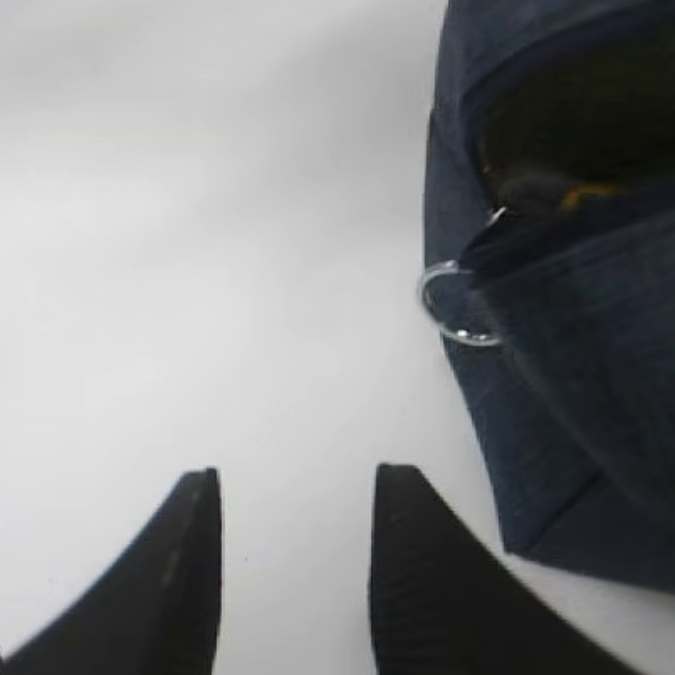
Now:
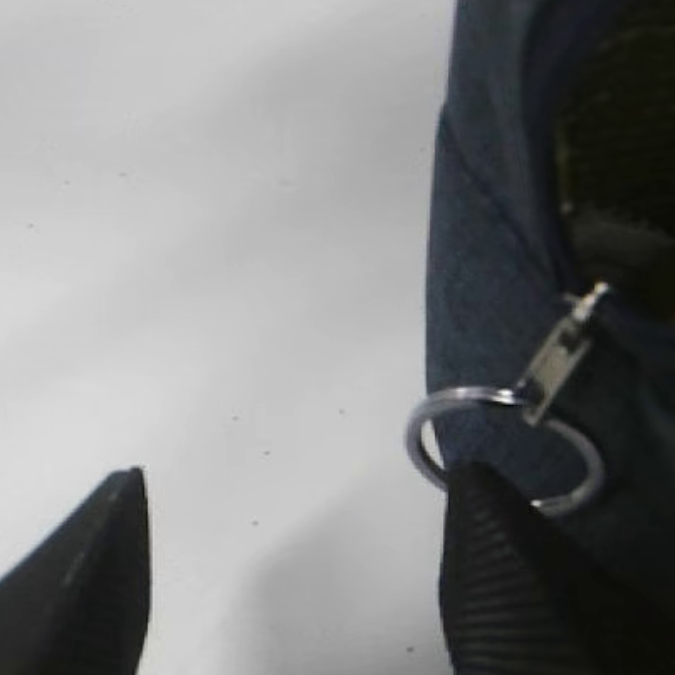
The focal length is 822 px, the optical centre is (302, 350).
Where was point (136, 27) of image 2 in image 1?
[239, 3]
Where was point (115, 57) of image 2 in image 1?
[223, 26]
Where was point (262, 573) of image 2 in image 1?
[328, 375]
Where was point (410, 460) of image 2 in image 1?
[425, 315]
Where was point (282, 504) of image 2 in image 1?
[341, 337]
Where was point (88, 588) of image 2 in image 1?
on the gripper
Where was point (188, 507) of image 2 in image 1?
[281, 337]
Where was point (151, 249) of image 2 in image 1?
[254, 172]
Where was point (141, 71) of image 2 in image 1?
[244, 38]
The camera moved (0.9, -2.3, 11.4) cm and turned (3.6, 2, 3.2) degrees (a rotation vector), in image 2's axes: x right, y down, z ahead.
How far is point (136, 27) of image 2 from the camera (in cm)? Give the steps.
Match in image 1: (239, 3)
Lens distortion: small
With the camera's turn undone = (239, 3) rotated by (-3.6, -2, -3.2) degrees = (194, 66)
Parallax in x = 194 - 136 = 58 px
Pixels from centre = 194 - 302 = -108 px
Depth = (focal length * move right - pixels from centre * move ahead) / parallax = (822 * 0.9 - (-108) * 11.4) / 58 = (739.8 - (-1231.2)) / 58 = 1971 / 58 = 34.0 cm
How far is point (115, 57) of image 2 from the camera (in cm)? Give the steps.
Match in image 1: (223, 26)
Lens distortion: small
With the camera's turn undone = (223, 26) rotated by (-3.6, -2, -3.2) degrees = (180, 89)
Parallax in x = 180 - 115 = 65 px
Pixels from centre = 180 - 302 = -122 px
Depth = (focal length * move right - pixels from centre * move ahead) / parallax = (822 * 0.9 - (-122) * 11.4) / 65 = (739.8 - (-1390.8)) / 65 = 2130.6 / 65 = 32.8 cm
